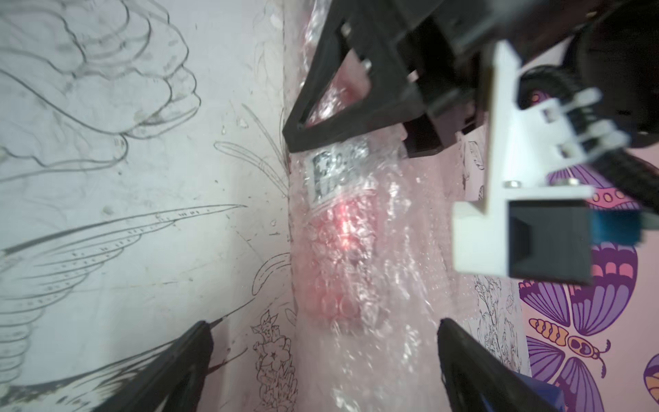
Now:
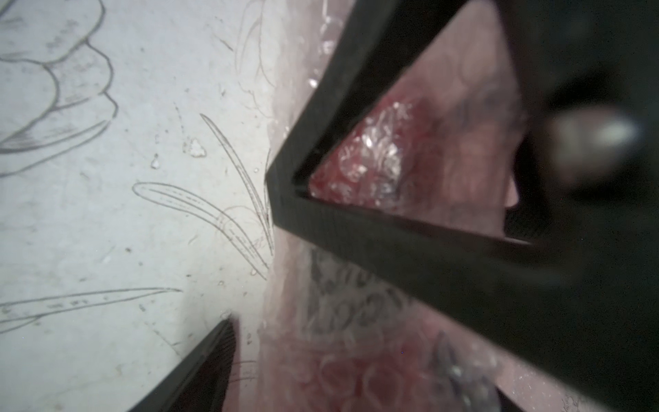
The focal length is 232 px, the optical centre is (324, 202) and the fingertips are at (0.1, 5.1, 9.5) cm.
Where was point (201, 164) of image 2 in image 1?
[246, 132]
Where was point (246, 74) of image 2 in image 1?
[261, 82]
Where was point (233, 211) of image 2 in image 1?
[267, 159]
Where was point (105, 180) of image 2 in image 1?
[199, 140]
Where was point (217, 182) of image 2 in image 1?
[256, 142]
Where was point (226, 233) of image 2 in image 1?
[265, 172]
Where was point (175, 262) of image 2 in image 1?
[241, 189]
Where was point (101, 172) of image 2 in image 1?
[197, 136]
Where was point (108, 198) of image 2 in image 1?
[202, 151]
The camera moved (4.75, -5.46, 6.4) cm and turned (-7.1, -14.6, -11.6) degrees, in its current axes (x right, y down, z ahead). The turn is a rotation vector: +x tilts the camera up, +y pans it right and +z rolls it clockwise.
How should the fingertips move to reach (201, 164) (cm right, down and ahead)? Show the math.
Same point in image 1: (246, 132)
Lens distortion: small
With the camera's turn undone = (246, 132) rotated by (7.1, 14.6, 11.6) degrees = (324, 95)
Parallax in x = 324 - 201 = 123 px
Pixels from centre = 324 - 324 = 0 px
Depth = (focal length · move right - pixels from centre · move ahead) / parallax = (232 · 4.75 - 0 · 6.4) / 123 = (1102 - 0) / 123 = 1102 / 123 = 9.0 cm
Right of the camera = (x - centre x) · depth / focal length = (201 - 324) · 9.0 / 232 = -4.8 cm
Down from the camera = (y - centre y) · depth / focal length = (164 - 202) · 9.0 / 232 = -1.5 cm
Offset = (right, down, depth) - fingertips = (-4.8, -1.5, 9.0) - (0.1, 5.1, 9.5) = (-4.9, -6.6, -0.5) cm
Between the fingers? no
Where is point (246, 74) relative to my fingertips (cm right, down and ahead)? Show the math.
Same point in image 1: (261, 82)
Lens distortion: small
With the camera's turn undone = (261, 82) rotated by (7.1, 14.6, 11.6) degrees = (348, 41)
Parallax in x = 348 - 246 = 102 px
Pixels from centre = 348 - 324 = 24 px
Depth = (focal length · move right - pixels from centre · move ahead) / parallax = (232 · 4.75 - 24 · 6.4) / 102 = (1102 - 153.6) / 102 = 948.4 / 102 = 9.3 cm
Right of the camera ≈ -3.1 cm
Down from the camera ≈ -4.8 cm
Offset = (right, down, depth) - fingertips = (-3.1, -4.8, 9.3) - (0.1, 5.1, 9.5) = (-3.2, -9.9, -0.2) cm
Between the fingers? no
